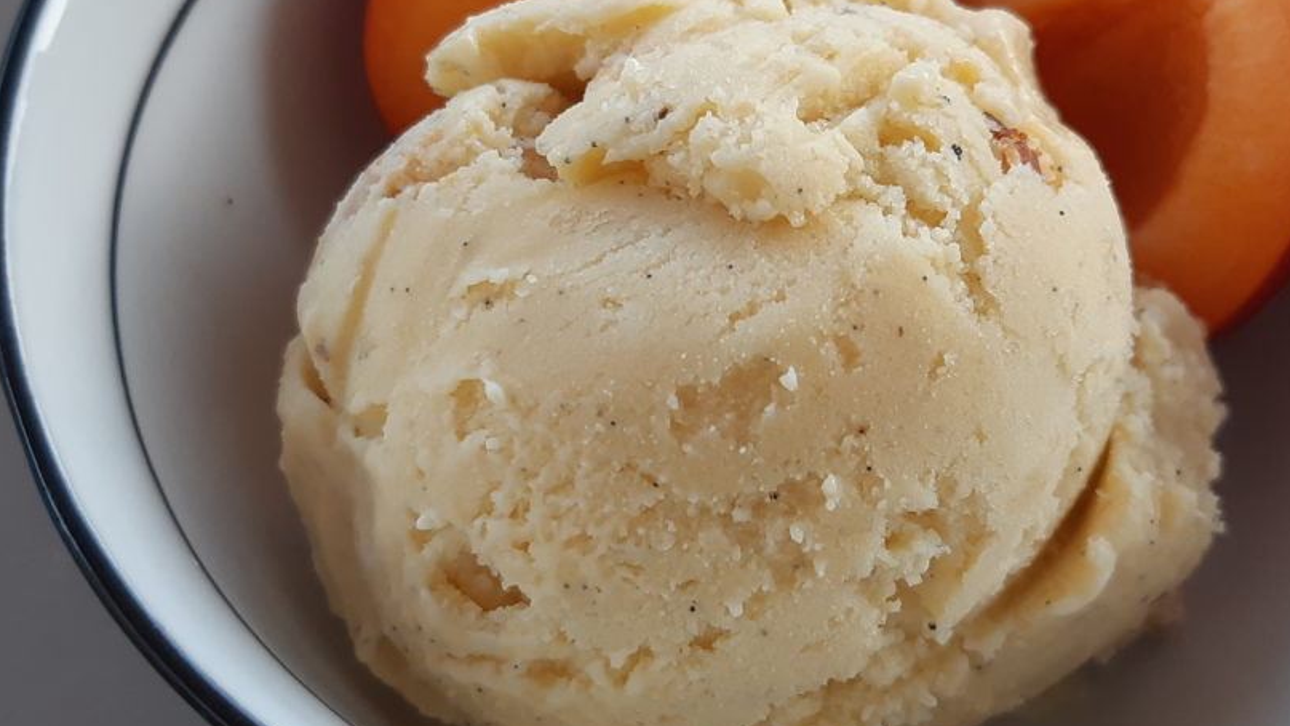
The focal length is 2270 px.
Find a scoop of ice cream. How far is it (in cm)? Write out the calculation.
Pixel: (739, 379)
Opposite edges: (280, 392), (1210, 366)
Size in the image = √((1210 − 280)² + (392 − 366)²) = 930 px
Physical size ≈ 6.2 cm
Distance from the camera = focal length × physical size ÷ size in the image = 2270 × 6.2 ÷ 930 = 15.1 cm
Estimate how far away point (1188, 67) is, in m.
0.178
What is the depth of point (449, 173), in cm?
15.5
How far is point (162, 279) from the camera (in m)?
0.166
